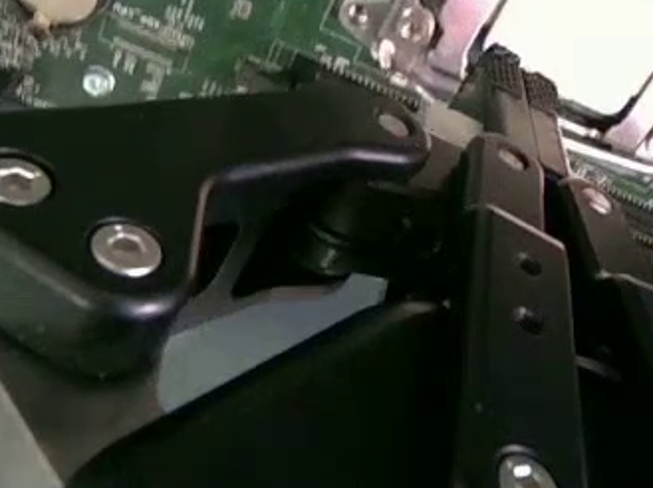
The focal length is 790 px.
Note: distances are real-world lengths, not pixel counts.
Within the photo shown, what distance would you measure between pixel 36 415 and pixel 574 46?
14.1cm

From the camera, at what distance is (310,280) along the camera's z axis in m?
0.110

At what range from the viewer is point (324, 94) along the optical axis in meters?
0.110

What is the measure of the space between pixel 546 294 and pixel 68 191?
0.165ft

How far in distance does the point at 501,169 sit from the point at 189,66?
0.112 metres

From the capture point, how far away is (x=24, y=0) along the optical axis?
18.9cm

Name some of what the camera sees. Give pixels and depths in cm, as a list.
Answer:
- cpu (618, 6): 16.4 cm

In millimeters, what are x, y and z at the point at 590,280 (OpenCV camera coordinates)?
(35, 5, 101)

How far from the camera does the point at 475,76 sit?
5.76 inches

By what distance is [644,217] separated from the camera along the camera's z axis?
0.206 m

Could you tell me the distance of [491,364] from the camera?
7.4 centimetres

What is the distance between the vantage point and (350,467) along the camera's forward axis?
6.9cm

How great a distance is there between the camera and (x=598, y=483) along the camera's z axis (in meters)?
0.076

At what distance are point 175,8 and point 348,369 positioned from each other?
0.137 metres

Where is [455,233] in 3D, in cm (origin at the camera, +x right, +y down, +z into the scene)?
(1.6, -0.1, 9.9)

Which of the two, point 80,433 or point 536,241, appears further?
point 536,241

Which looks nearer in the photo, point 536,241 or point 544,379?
point 544,379
